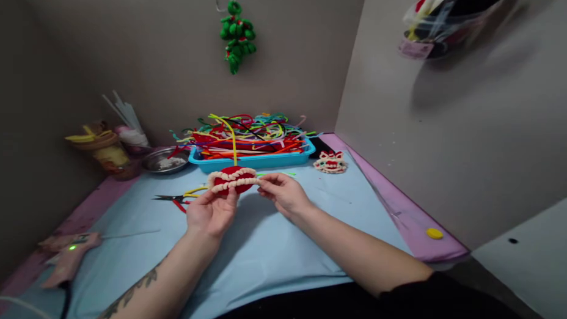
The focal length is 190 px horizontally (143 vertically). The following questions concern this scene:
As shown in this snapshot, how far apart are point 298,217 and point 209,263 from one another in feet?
0.553

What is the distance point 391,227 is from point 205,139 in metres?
0.548

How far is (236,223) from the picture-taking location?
0.400 meters

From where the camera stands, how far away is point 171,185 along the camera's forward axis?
516 mm

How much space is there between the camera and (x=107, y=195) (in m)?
0.467

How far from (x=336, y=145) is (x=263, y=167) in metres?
0.298

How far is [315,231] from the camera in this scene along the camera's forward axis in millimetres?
328

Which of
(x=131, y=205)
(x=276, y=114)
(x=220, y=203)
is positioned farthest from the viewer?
(x=276, y=114)

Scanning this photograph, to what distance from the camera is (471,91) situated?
1.012ft

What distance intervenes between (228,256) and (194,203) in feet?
0.452

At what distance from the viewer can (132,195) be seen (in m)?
0.473

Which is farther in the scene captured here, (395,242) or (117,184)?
(117,184)

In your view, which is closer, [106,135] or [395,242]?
[395,242]

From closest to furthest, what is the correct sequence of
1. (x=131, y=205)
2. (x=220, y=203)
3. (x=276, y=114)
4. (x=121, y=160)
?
1. (x=220, y=203)
2. (x=131, y=205)
3. (x=121, y=160)
4. (x=276, y=114)

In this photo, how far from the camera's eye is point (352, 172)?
1.874 ft

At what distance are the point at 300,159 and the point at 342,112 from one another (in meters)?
0.293

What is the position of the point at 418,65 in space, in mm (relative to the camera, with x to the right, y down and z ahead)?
(258, -242, 384)

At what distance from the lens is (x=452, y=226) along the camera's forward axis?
1.274ft

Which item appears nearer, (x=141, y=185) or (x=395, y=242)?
(x=395, y=242)

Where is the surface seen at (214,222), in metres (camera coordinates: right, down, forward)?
(-0.115, 0.139, 0.314)

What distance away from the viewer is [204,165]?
538 mm

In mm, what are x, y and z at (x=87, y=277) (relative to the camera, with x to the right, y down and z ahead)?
(-326, 261, 305)

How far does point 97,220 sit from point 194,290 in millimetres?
302
